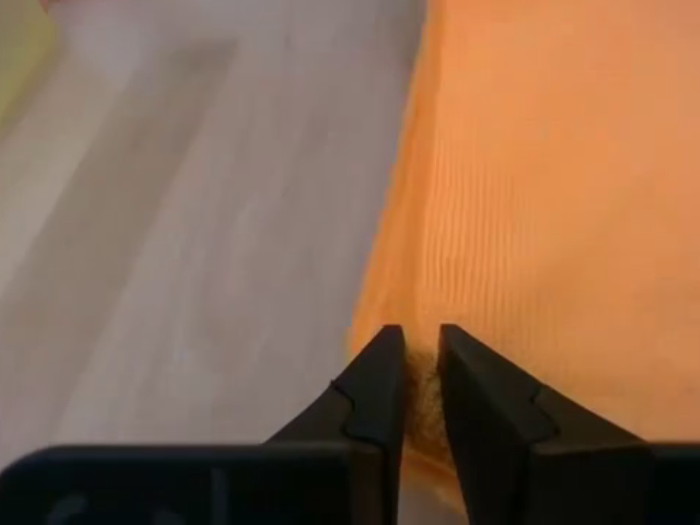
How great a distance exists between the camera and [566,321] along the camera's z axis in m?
0.12

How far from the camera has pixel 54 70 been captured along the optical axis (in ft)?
0.78

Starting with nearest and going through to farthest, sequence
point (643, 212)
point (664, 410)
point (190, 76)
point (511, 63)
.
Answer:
1. point (664, 410)
2. point (643, 212)
3. point (511, 63)
4. point (190, 76)

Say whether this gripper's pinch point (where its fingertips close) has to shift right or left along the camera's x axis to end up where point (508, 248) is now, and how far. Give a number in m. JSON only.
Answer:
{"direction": "right", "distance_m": 0.026}

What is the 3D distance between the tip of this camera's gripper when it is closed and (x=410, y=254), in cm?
3.0

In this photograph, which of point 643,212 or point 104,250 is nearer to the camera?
point 643,212

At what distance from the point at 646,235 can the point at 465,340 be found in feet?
0.23

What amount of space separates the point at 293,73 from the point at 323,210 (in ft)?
0.24

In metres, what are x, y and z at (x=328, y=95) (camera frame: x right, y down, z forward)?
(-0.008, -0.065, 0.185)

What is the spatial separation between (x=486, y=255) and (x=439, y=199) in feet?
0.07

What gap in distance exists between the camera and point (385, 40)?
19.3 cm

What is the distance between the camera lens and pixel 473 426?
77 millimetres

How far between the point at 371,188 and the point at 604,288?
0.253 ft

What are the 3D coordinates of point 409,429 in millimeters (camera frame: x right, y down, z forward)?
(12, 35, 98)

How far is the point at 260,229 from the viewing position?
16.0 centimetres

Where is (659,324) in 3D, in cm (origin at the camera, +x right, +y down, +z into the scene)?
(7.8, 1.6, 11.4)

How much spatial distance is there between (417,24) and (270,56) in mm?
64

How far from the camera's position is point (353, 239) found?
0.15 m

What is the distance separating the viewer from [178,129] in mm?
195

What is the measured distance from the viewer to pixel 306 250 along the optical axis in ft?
0.50

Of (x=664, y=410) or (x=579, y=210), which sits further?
(x=579, y=210)

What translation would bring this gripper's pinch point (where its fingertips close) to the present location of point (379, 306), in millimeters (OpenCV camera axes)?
(-9, -8, 18)

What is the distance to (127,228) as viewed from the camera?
0.17m

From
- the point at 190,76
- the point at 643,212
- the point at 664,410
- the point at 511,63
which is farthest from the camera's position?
the point at 190,76

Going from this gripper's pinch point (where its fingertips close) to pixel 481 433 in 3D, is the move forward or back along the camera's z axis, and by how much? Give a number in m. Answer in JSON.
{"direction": "back", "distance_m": 0.035}

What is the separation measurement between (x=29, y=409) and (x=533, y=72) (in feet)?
0.62

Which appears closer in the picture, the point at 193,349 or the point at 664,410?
the point at 664,410
